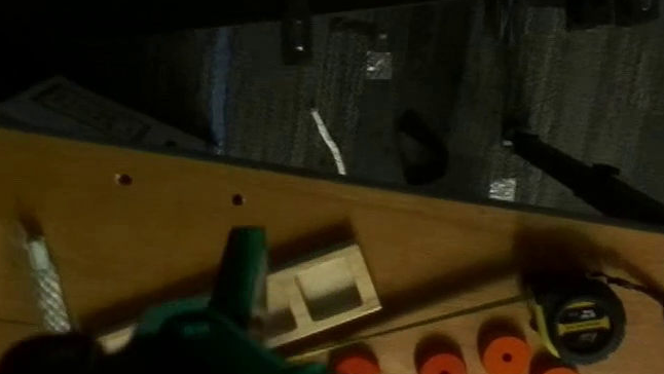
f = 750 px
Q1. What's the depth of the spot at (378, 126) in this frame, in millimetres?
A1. 1464 millimetres

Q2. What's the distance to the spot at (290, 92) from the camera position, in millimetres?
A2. 1441 millimetres

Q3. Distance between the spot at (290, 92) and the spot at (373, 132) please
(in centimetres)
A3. 18 centimetres

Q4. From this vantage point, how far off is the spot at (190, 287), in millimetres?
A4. 559 millimetres

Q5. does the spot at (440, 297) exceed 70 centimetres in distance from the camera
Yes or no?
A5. no

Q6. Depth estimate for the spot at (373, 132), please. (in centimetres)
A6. 147 centimetres

